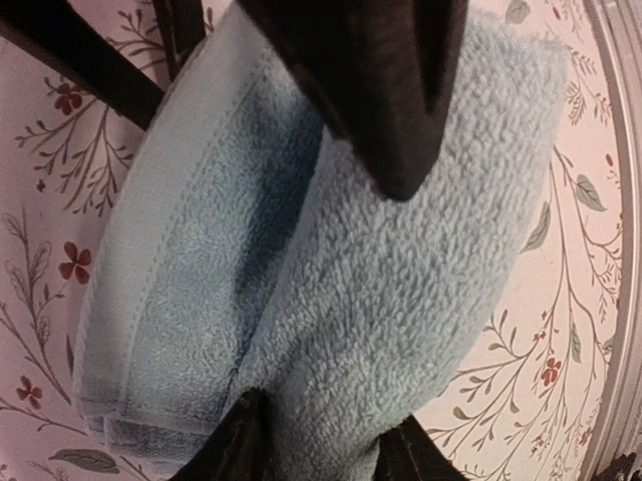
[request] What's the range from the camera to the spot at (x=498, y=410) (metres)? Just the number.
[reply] 0.13
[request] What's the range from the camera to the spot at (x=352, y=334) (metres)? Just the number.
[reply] 0.07
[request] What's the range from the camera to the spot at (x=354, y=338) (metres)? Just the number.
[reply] 0.07
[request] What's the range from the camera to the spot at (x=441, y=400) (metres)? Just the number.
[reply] 0.13
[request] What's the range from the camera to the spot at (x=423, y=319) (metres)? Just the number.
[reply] 0.06
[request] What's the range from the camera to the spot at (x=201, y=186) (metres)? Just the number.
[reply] 0.09
